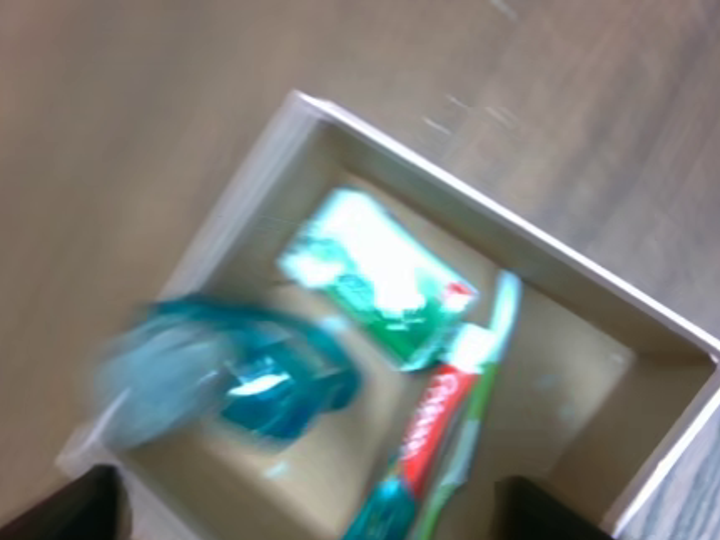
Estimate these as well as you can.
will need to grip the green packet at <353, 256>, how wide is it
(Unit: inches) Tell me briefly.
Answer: Width-wise, the green packet at <353, 256> comes in at 2.0 inches.
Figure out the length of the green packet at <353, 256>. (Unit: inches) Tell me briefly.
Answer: The maximum extent of the green packet at <353, 256> is roughly 3.7 inches.
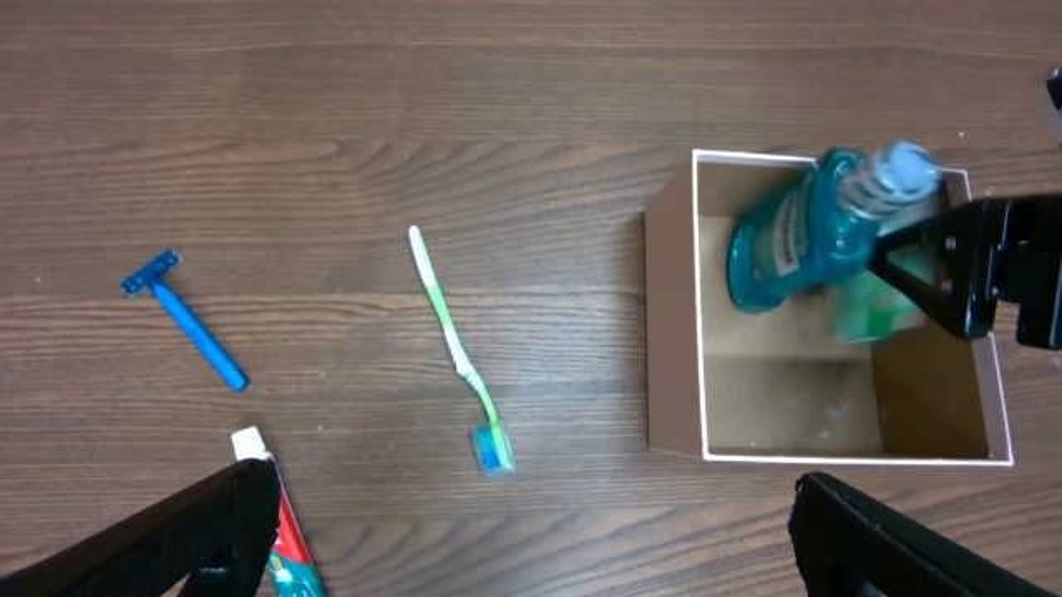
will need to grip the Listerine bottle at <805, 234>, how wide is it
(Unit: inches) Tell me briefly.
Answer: Width-wise, the Listerine bottle at <805, 234> comes in at 2.4 inches.
